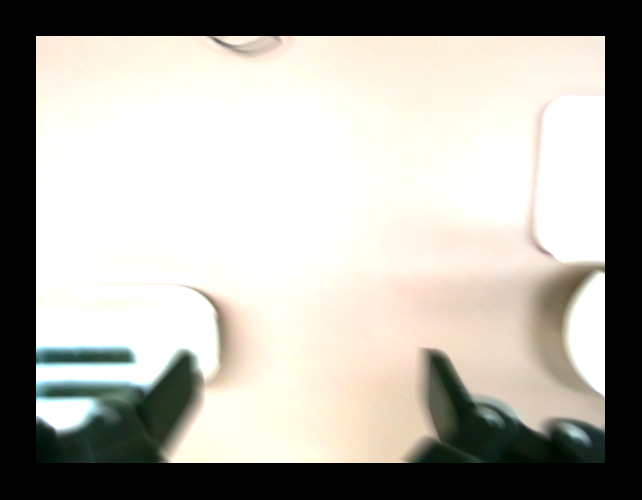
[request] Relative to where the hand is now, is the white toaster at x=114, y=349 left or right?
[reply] left
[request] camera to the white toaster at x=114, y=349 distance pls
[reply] 47.0 centimetres
